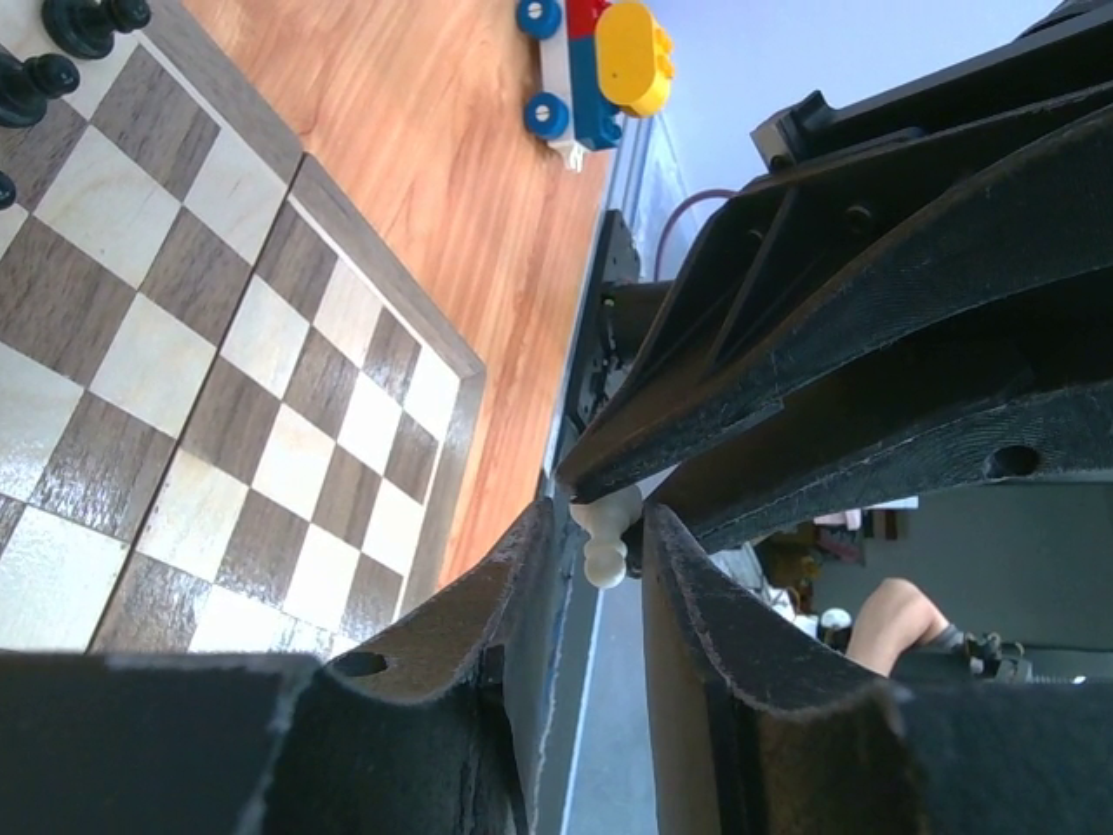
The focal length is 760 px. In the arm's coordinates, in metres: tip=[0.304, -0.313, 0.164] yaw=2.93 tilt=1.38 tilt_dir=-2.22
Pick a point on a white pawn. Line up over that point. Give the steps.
White pawn: at (604, 517)
Going straight down, the gripper lands at: (151, 524)
Offset right in the image ≈ 0.005 m
Offset up in the image ≈ -0.001 m
Image right, in the arm's axes = (cos(yaw), sin(yaw)) = (cos(2.93), sin(2.93)) = (-0.978, 0.210)
Image up, in the arm's axes = (-sin(yaw), cos(yaw)) = (-0.210, -0.978)
Move = offset right × image right + offset up × image up = 0.005 × (-0.978, 0.210) + (-0.001) × (-0.210, -0.978) = (-0.005, 0.002) m
Goal = tip + move = (0.304, -0.313) + (-0.005, 0.002) = (0.299, -0.311) m
Distance to move = √((-0.005)² + 0.002²) = 0.005 m
Already lined up (within 0.02 m)? 0.005 < 0.02, so yes
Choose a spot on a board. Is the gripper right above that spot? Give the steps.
Board: at (169, 400)
Going straight down, the gripper lands at: (151, 524)
Offset right in the image ≈ 0.000 m
Offset up in the image ≈ 0.034 m
Image right, in the arm's axes = (cos(yaw), sin(yaw)) = (cos(2.93), sin(2.93)) = (-0.978, 0.210)
Image up, in the arm's axes = (-sin(yaw), cos(yaw)) = (-0.210, -0.978)
Move = offset right × image right + offset up × image up = 0.000 × (-0.978, 0.210) + 0.034 × (-0.210, -0.978) = (-0.007, -0.033) m
Goal = tip + move = (0.304, -0.313) + (-0.007, -0.033) = (0.297, -0.346) m
Distance to move = √((-0.007)² + (-0.033)²) = 0.034 m
Lined up (within 0.02 m)? 0.034 ≥ 0.02, so no
